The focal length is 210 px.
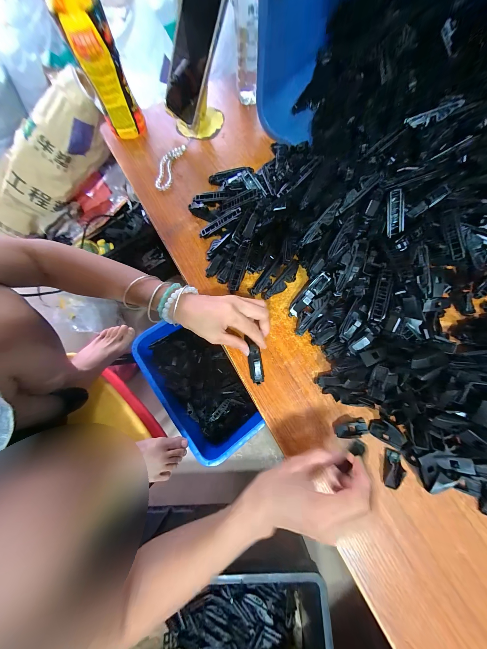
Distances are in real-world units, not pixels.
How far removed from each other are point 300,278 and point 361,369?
0.161 metres

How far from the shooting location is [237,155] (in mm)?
410

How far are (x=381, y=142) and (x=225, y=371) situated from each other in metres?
0.614

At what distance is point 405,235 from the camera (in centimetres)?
29.3

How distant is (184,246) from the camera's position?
359 mm

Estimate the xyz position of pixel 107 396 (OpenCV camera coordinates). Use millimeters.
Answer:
(-310, 165, 481)

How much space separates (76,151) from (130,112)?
0.318 meters

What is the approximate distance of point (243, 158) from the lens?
0.405 meters

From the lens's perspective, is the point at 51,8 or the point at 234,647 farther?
the point at 234,647

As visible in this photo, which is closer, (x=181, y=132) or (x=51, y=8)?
(x=51, y=8)

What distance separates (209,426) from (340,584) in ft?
2.182

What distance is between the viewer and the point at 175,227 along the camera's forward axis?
367mm

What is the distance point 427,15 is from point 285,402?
0.698m

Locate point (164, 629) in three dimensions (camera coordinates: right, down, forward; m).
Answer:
(-0.239, 0.919, 0.636)

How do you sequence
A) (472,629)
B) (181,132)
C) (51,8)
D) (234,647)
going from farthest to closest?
(234,647) → (181,132) → (51,8) → (472,629)

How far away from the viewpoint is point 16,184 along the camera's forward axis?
2.009ft

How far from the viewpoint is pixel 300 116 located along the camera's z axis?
0.427 meters

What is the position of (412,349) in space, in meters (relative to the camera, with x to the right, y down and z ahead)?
(0.212, 0.032, 0.265)

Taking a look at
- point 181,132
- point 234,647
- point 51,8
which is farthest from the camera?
point 234,647

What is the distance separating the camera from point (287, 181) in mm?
325

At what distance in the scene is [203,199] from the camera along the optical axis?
1.196 feet

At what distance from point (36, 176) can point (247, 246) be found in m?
0.731

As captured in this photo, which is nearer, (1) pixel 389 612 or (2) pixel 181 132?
(1) pixel 389 612
